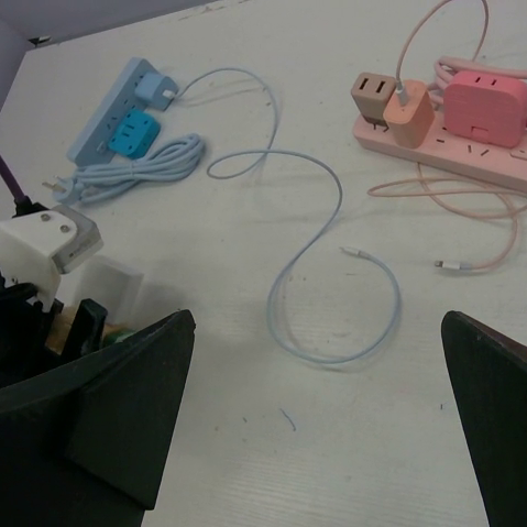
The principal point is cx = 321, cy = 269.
Prompt: Taking the camera as the origin, where is the beige cube socket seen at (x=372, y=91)? Express it as x, y, z in centimeters along x right, y down, z forward.
Response: (4.5, -15.8, 38.3)

